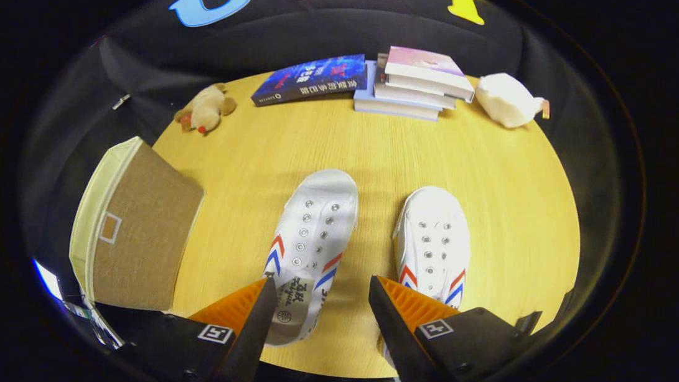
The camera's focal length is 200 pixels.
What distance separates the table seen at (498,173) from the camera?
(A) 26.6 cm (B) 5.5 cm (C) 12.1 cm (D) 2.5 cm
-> A
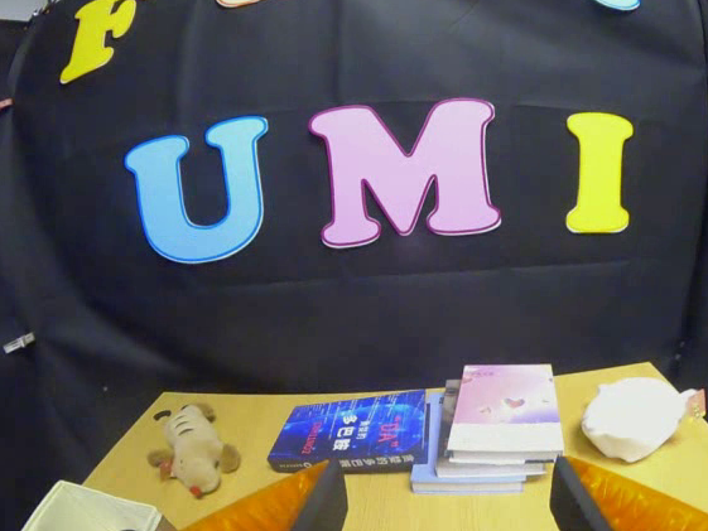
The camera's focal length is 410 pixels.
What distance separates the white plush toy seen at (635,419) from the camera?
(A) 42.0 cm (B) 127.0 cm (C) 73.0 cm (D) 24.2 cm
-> A
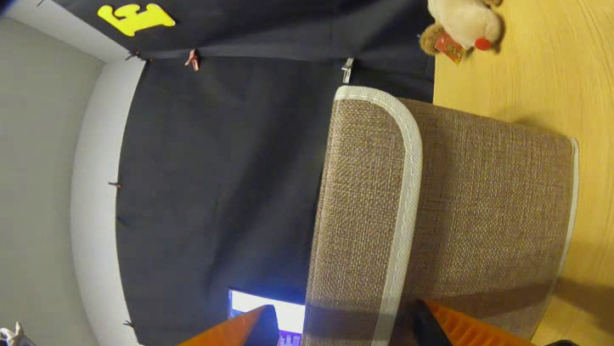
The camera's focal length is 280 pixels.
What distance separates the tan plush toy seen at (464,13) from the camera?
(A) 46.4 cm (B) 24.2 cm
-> B
